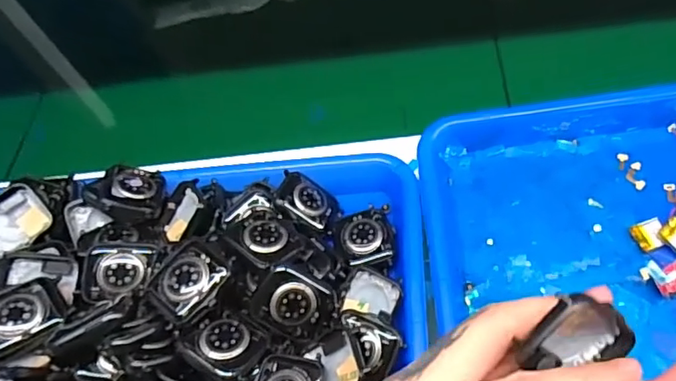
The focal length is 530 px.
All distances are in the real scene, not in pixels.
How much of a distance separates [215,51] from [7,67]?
32.9 centimetres

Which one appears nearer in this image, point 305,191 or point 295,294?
point 295,294

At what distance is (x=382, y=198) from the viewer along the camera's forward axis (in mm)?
378

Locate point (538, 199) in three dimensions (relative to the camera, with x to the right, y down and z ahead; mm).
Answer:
(141, 6, 351)

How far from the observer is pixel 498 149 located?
0.380 metres

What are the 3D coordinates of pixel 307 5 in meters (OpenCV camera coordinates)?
(-0.053, -0.373, 1.088)

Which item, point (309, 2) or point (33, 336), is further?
point (309, 2)

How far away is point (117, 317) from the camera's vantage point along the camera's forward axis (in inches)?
12.16

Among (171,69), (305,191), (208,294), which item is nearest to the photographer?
(208,294)

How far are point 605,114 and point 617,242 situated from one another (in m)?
0.105

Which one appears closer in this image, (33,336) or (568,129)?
(33,336)

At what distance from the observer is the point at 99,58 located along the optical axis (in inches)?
38.01

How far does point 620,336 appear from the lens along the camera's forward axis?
0.634 ft

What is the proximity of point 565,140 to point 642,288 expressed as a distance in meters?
0.119

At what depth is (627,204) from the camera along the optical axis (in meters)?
0.336

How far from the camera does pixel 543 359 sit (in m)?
0.188

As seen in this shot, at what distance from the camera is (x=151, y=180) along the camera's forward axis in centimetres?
38.5

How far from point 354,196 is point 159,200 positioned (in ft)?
0.420

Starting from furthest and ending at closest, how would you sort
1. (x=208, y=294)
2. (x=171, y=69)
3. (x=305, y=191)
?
(x=171, y=69) → (x=305, y=191) → (x=208, y=294)

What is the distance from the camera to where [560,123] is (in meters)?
0.373

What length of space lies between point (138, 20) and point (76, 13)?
10.5 cm

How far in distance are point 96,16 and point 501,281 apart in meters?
0.855

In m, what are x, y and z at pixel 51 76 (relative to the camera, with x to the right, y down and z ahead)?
(-0.433, -0.178, 0.915)
